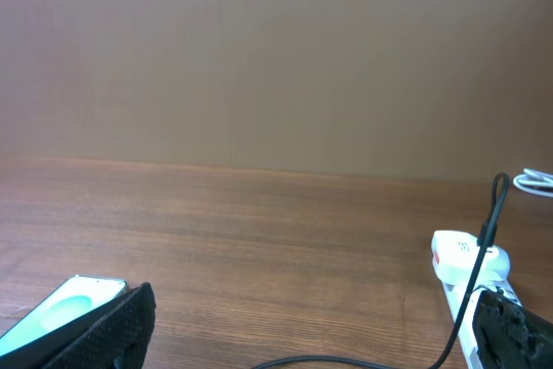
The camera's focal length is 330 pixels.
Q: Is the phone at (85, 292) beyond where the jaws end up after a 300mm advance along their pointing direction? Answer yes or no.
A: no
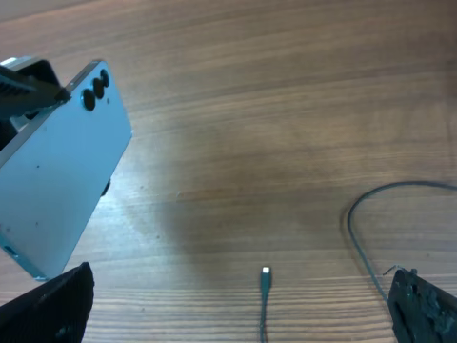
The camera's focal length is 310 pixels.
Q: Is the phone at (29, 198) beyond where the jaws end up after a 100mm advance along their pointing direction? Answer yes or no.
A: no
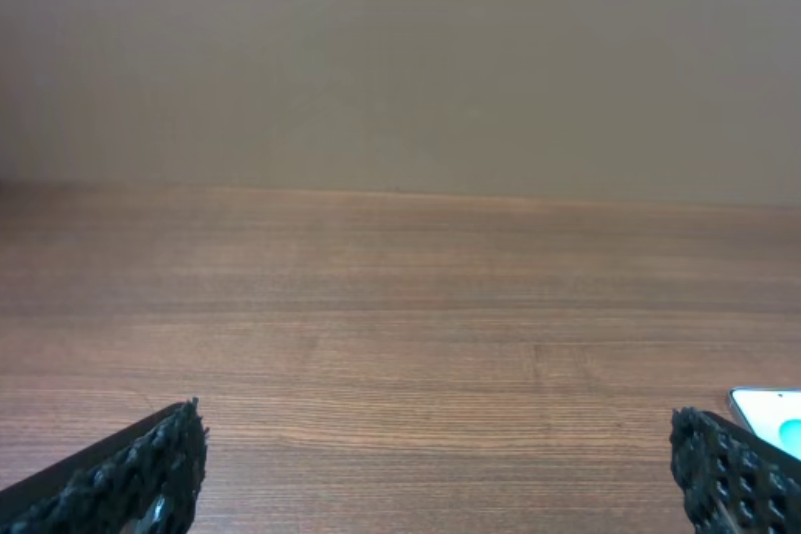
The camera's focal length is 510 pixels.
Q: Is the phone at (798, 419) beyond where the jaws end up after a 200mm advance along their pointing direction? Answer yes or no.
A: no
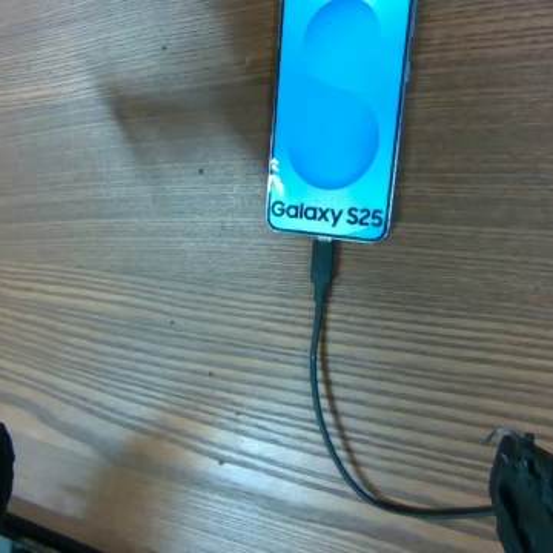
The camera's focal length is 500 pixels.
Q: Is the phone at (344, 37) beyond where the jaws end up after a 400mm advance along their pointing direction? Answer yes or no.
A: no
